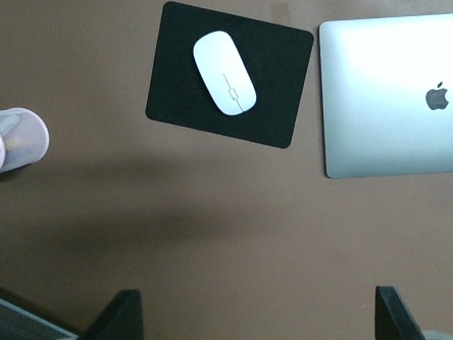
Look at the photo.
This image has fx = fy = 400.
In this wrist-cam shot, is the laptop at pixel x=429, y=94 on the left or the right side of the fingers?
Right.
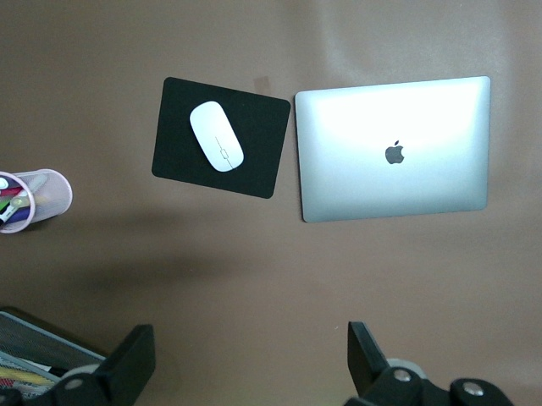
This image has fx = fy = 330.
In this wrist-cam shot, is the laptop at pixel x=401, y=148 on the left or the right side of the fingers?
Right.
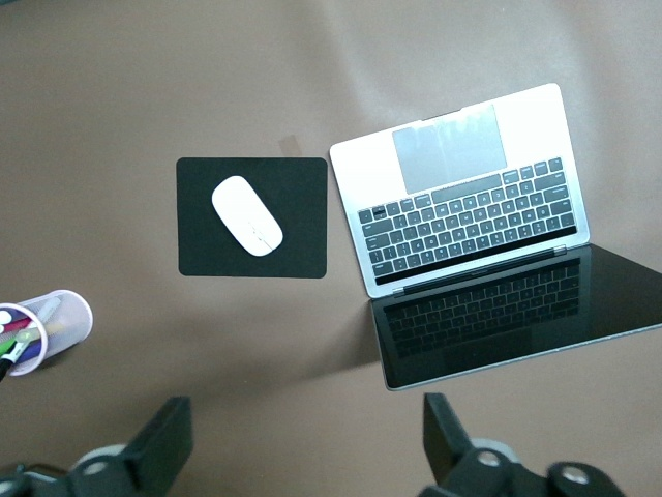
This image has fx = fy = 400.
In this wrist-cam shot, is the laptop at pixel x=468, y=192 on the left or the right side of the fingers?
Right.
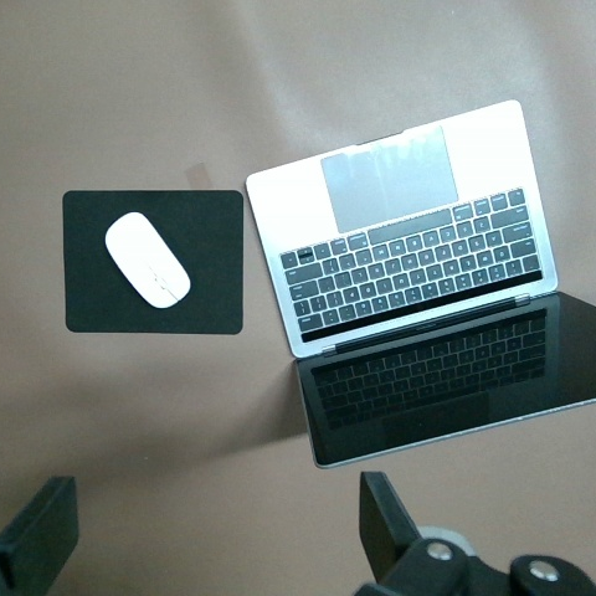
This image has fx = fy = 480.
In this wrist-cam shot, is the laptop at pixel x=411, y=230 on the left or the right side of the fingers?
Right.
